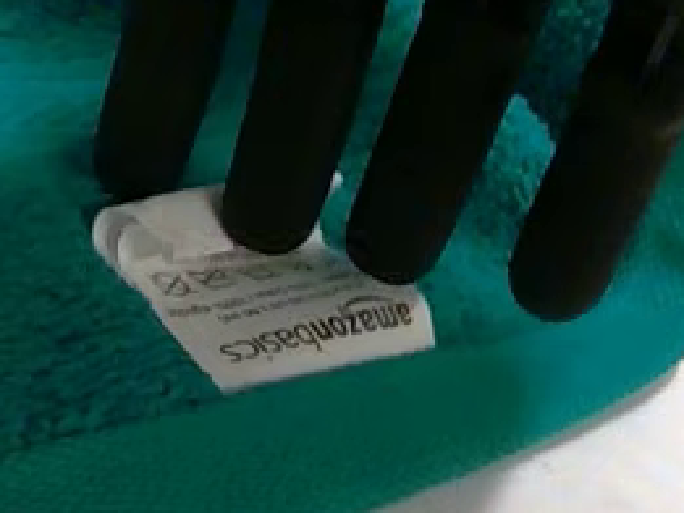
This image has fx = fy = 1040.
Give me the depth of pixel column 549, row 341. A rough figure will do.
18 centimeters

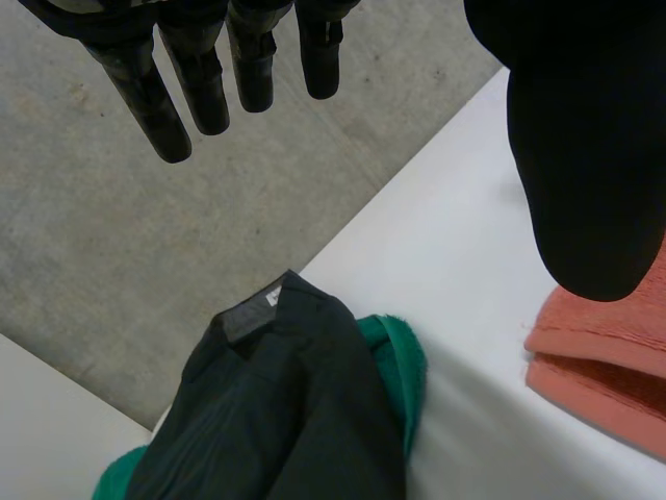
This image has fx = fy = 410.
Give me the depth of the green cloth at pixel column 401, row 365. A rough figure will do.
31 centimeters

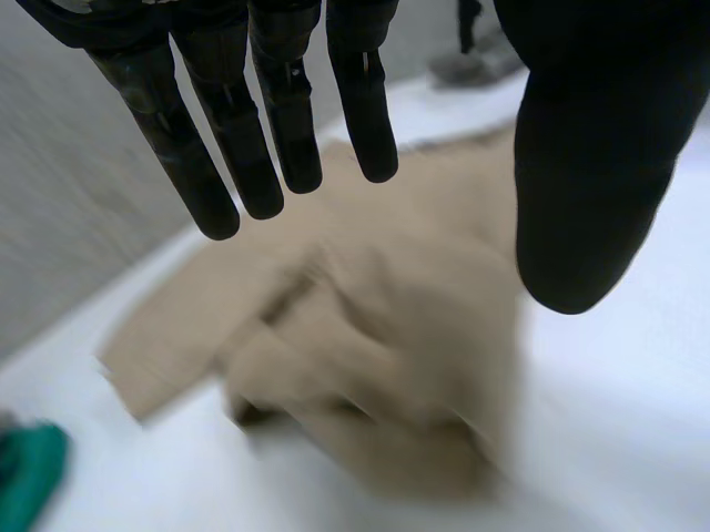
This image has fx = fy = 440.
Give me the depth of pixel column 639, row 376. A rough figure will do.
21 centimeters

